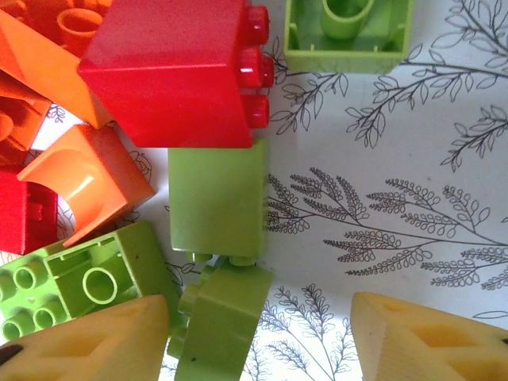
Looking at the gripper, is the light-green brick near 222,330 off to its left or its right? Left
